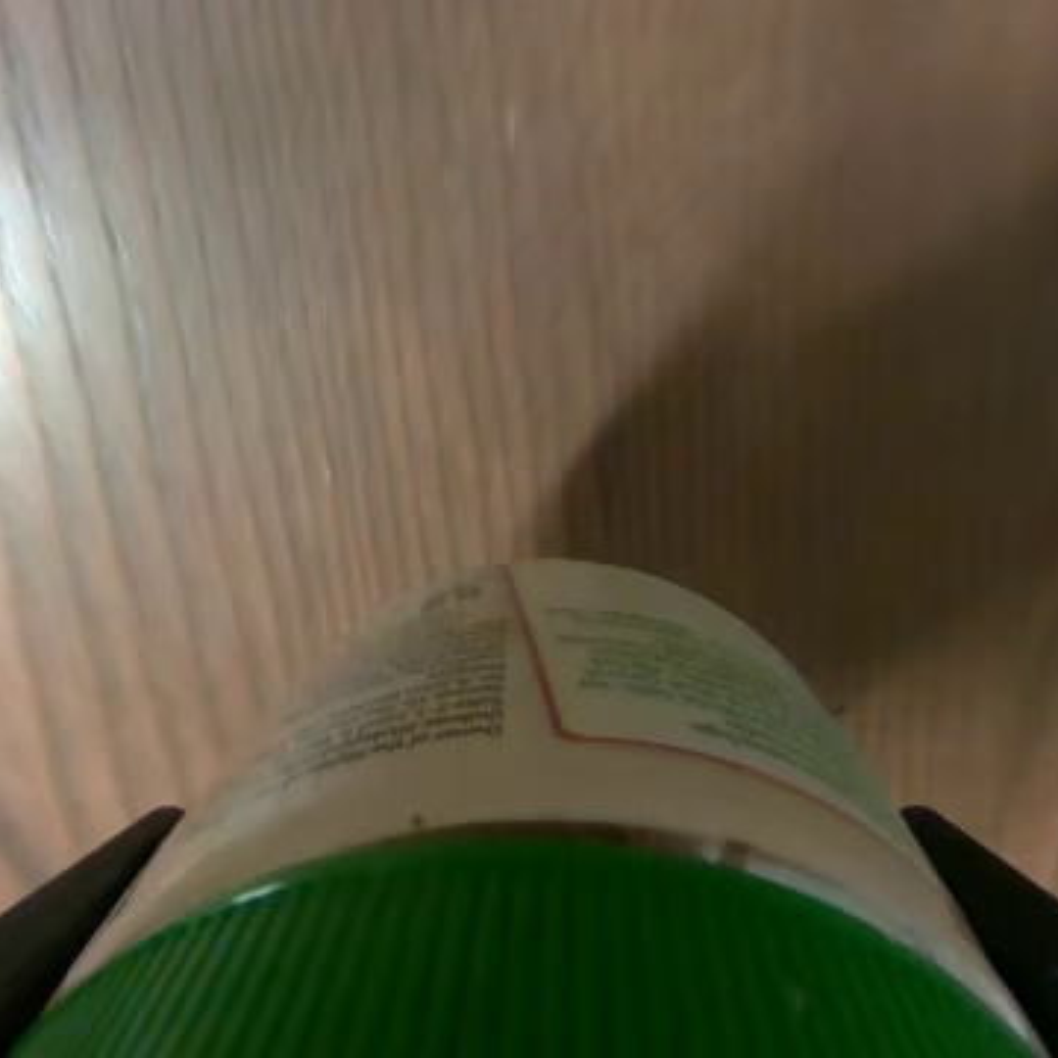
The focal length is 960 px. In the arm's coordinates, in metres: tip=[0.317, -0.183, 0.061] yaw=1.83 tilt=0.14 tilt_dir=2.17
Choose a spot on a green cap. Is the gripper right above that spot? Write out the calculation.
Green cap: pixel (545, 956)
Spot straight below the gripper: (461, 563)
Gap right in the picture ~ -0.002 m
Gap up in the picture ~ 0.027 m, after correcting for the viewing angle (in raw pixels, the point is below the landing spot)
Picture right, in the arm's axes = (cos(yaw), sin(yaw)) = (cos(1.83), sin(1.83)) = (-0.256, 0.967)
Picture up, in the arm's axes = (-sin(yaw), cos(yaw)) = (-0.967, -0.256)
Move = gap right * picture right + gap up * picture up = -0.002 * (-0.256, 0.967) + 0.027 * (-0.967, -0.256) = (-0.026, -0.009) m
New position = tip + move = (0.317, -0.183) + (-0.026, -0.009) = (0.291, -0.192) m
Length of the move = sqrt((-0.026)**2 + (-0.009)**2) = 0.028 m
Lined up (within 0.02 m)? 0.028 >= 0.02, so no
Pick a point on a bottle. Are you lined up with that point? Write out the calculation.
Bottle: pixel (559, 709)
Spot straight below the gripper: (461, 563)
Gap right in the picture ~ 0.002 m
Gap up in the picture ~ 0.027 m, after correcting for the viewing angle (in raw pixels, the point is below the landing spot)
Picture right, in the arm's axes = (cos(yaw), sin(yaw)) = (cos(1.83), sin(1.83)) = (-0.256, 0.967)
Picture up, in the arm's axes = (-sin(yaw), cos(yaw)) = (-0.967, -0.256)
Move = gap right * picture right + gap up * picture up = 0.002 * (-0.256, 0.967) + 0.027 * (-0.967, -0.256) = (-0.027, -0.005) m
New position = tip + move = (0.317, -0.183) + (-0.027, -0.005) = (0.290, -0.188) m
Length of the move = sqrt((-0.027)**2 + (-0.005)**2) = 0.027 m
Lined up (within 0.02 m)? 0.027 >= 0.02, so no
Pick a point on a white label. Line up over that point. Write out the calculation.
White label: pixel (659, 665)
Spot straight below the gripper: (461, 563)
Gap right in the picture ~ 0.013 m
Gap up in the picture ~ 0.025 m, after correcting for the viewing angle (in raw pixels, the point is below the landing spot)
Picture right, in the arm's axes = (cos(yaw), sin(yaw)) = (cos(1.83), sin(1.83)) = (-0.256, 0.967)
Picture up, in the arm's axes = (-sin(yaw), cos(yaw)) = (-0.967, -0.256)
Move = gap right * picture right + gap up * picture up = 0.013 * (-0.256, 0.967) + 0.025 * (-0.967, -0.256) = (-0.028, 0.006) m
New position = tip + move = (0.317, -0.183) + (-0.028, 0.006) = (0.289, -0.177) m
Length of the move = sqrt((-0.028)**2 + 0.006**2) = 0.029 m
Already lined up (within 0.02 m)? 0.029 >= 0.02, so no
